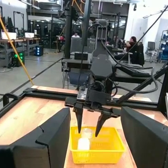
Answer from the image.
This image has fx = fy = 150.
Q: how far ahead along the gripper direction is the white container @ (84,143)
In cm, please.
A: About 23.8 centimeters.
